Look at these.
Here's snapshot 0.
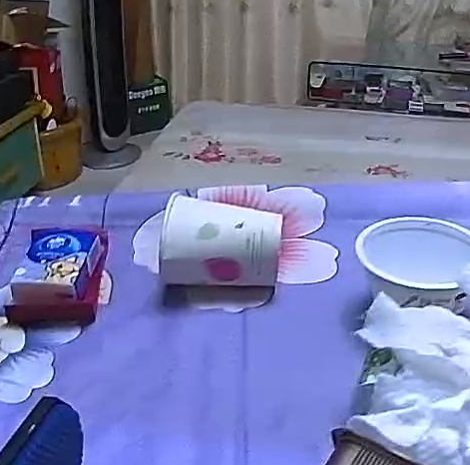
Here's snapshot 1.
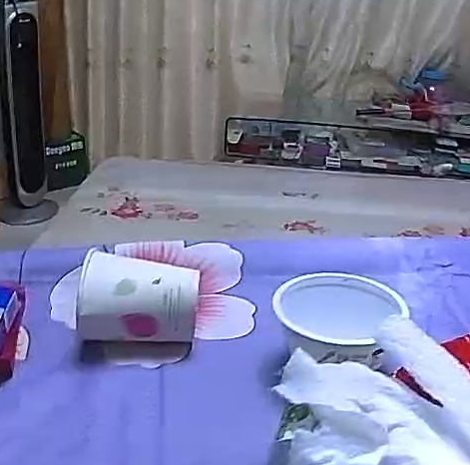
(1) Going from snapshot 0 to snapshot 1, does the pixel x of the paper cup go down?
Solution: yes
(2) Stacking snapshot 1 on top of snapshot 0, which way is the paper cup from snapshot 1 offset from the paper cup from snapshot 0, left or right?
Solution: left
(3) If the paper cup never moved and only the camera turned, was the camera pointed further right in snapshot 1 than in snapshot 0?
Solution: yes
